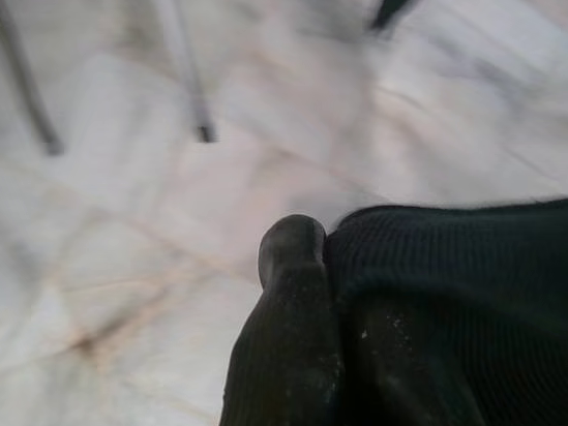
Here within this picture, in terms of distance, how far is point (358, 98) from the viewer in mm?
826

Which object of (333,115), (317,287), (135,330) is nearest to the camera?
(317,287)

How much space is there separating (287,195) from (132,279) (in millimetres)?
315

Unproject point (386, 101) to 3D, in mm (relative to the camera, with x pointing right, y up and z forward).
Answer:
(203, 220, 823)

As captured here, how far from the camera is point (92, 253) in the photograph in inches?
30.00

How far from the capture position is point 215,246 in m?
0.752

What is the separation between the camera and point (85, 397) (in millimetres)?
680

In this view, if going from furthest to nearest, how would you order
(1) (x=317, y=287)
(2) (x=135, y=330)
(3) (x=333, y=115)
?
(3) (x=333, y=115)
(2) (x=135, y=330)
(1) (x=317, y=287)

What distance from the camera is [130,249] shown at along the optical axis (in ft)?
2.485

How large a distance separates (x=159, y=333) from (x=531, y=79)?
0.860 meters

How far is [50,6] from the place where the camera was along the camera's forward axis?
0.878 m

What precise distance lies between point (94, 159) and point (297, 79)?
16.77 inches

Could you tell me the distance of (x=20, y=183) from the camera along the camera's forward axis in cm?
81.3

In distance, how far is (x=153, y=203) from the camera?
78.3cm

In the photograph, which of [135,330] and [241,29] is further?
[241,29]

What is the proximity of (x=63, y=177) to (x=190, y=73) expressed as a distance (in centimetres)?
32.4

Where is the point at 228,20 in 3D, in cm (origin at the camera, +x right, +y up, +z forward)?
(-11.5, 39.7, 86.9)

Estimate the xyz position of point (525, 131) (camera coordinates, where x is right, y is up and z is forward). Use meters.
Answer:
(0.472, 0.159, 0.799)

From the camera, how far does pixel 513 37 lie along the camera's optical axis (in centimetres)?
84.1

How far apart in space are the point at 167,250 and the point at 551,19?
0.901 m

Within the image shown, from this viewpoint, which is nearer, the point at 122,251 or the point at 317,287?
the point at 317,287

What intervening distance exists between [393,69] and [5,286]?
84.3cm

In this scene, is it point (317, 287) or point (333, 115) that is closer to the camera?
point (317, 287)
